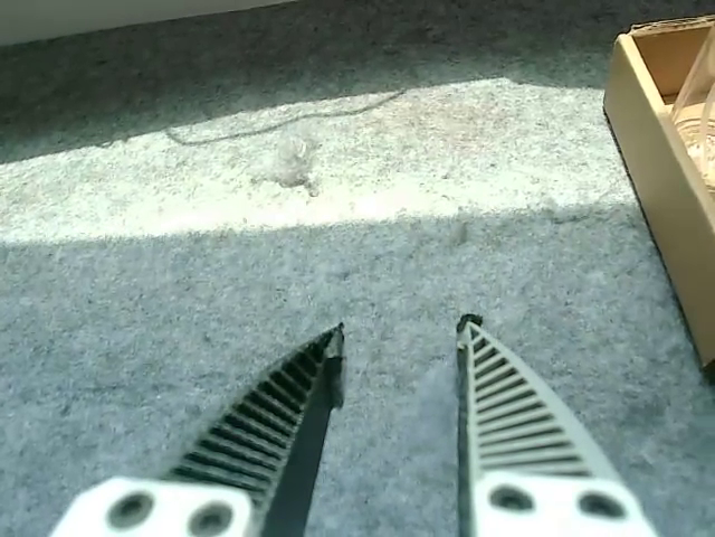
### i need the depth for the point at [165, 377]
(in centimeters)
The z-distance from the camera to the point at [165, 377] is 22.2 centimeters.

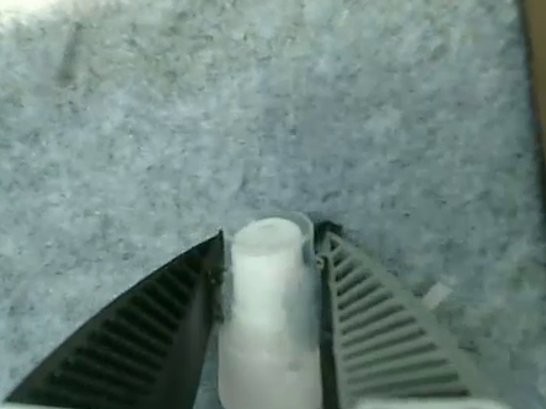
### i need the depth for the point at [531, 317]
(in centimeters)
The z-distance from the camera to the point at [531, 317] is 12.3 centimeters.

